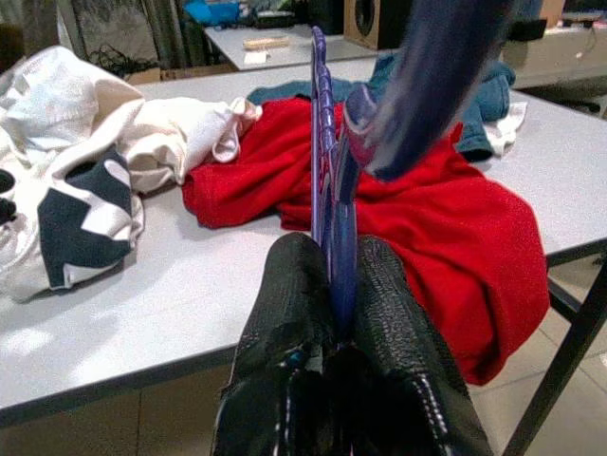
- farther from lens, the spot at (x=441, y=253) or the spot at (x=139, y=171): the spot at (x=139, y=171)
- farther from lens, the spot at (x=231, y=232) or the spot at (x=424, y=259): the spot at (x=231, y=232)
- viewer distance to the spot at (x=558, y=227): 31.9 cm
- the spot at (x=552, y=220) z-depth: 32.7 cm
- the spot at (x=135, y=183) observed depth: 36.4 cm
- 3D dist the spot at (x=135, y=183) to the spot at (x=441, y=253): 27.8 cm
